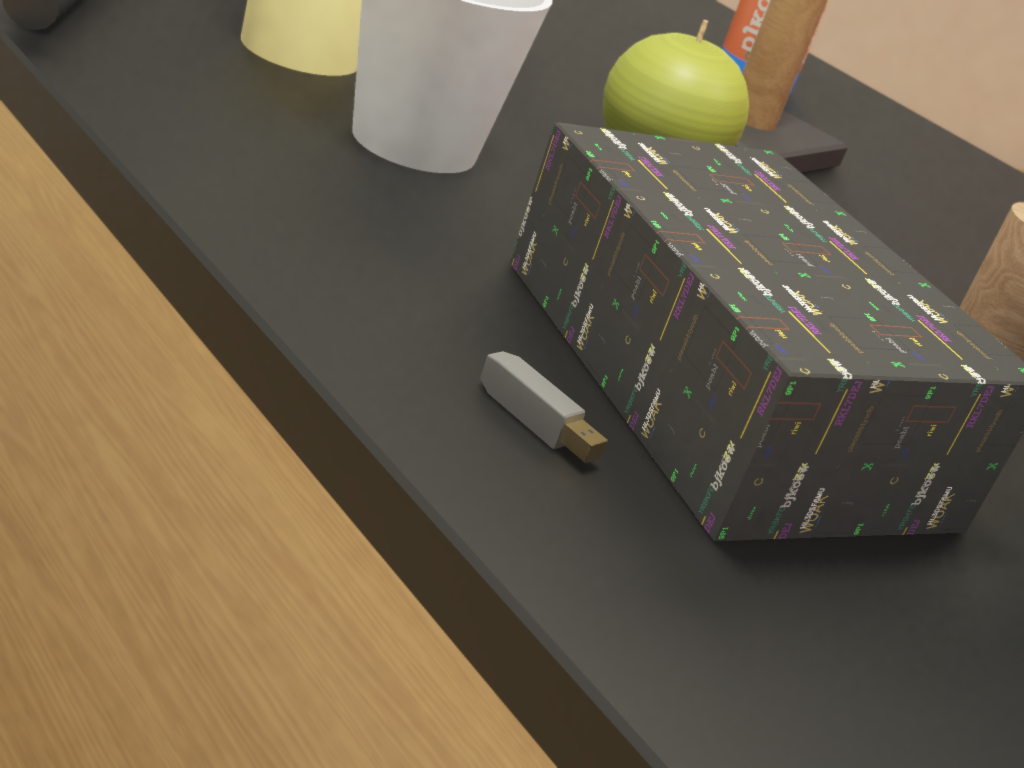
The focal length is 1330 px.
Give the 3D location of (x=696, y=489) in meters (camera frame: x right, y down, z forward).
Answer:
(0.056, 0.032, 0.406)

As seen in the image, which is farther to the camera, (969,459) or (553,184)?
(553,184)

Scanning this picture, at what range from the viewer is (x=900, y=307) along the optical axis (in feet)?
1.420

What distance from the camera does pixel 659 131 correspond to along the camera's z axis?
2.046 ft

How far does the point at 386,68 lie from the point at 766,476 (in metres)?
0.262

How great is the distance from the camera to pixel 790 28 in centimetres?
69.5

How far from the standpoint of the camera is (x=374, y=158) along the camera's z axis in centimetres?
57.4

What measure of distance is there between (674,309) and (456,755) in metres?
1.003

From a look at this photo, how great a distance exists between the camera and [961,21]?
144.73 inches

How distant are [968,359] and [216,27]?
1.359 ft

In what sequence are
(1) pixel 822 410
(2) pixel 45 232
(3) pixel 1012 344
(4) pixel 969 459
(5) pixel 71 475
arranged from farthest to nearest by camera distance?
(2) pixel 45 232, (5) pixel 71 475, (3) pixel 1012 344, (4) pixel 969 459, (1) pixel 822 410

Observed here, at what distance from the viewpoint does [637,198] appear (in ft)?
1.471

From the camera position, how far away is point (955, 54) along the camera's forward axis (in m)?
3.724

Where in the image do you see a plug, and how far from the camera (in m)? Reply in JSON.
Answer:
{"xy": [540, 406], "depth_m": 0.416}

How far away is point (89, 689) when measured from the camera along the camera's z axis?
4.170 feet

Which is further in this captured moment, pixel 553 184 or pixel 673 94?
pixel 673 94

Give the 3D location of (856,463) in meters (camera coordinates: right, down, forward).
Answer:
(0.104, 0.024, 0.401)

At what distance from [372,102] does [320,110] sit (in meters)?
0.045
